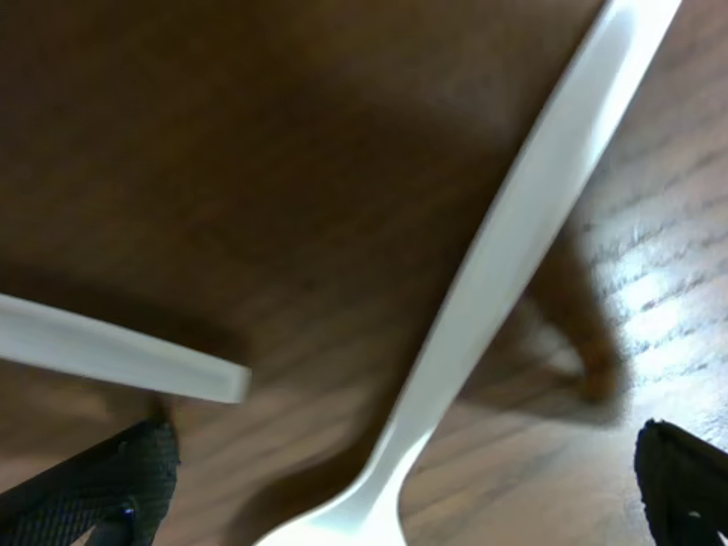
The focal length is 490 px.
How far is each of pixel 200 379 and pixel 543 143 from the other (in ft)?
0.231

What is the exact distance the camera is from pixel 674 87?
2.79 inches

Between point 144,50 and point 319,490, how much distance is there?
88 millimetres

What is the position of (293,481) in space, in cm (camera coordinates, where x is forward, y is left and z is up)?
(10.5, 1.5, -4.4)

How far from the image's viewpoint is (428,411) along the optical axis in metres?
0.096

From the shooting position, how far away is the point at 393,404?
0.096 metres

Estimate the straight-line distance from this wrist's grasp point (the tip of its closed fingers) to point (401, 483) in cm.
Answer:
1.2

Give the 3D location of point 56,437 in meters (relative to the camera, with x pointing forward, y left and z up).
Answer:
(0.100, 0.059, -0.032)

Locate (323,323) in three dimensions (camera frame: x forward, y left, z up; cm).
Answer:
(8.9, 0.7, -0.9)

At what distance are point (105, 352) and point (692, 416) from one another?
0.115 meters

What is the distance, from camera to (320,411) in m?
0.097

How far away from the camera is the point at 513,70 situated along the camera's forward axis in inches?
2.76

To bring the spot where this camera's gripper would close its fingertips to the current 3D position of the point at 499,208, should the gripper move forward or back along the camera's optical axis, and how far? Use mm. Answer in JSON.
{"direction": "back", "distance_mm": 17}

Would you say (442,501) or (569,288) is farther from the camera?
(442,501)

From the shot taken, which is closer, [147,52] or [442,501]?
[147,52]

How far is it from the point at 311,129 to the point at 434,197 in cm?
2.2

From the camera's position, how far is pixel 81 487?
0.072 metres

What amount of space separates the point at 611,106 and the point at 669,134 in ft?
0.038

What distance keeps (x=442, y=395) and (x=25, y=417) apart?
0.079 metres

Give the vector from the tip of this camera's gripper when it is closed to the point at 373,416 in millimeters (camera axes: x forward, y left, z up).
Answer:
(3, 4, 5)

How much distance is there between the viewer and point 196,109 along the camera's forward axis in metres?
0.073

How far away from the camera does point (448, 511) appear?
0.363ft

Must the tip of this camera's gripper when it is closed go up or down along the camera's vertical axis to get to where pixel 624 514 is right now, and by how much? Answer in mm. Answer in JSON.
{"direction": "down", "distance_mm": 24}

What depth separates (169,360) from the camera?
8.7cm
